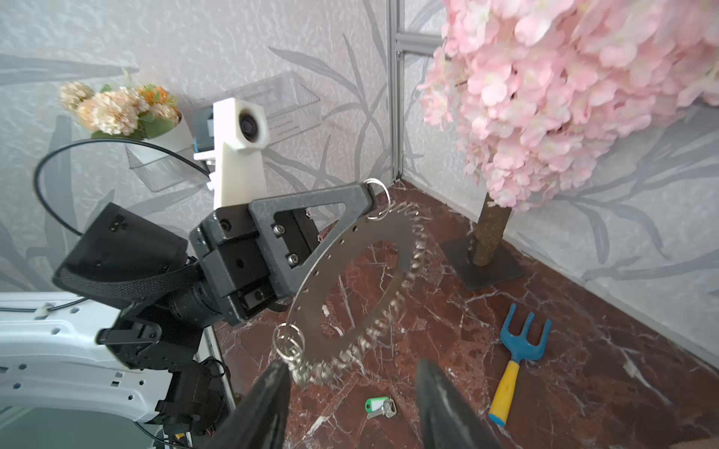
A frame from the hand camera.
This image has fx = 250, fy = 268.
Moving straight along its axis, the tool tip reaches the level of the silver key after 20.4 cm.
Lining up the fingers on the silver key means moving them 6.4 cm to the right and 38.7 cm down.
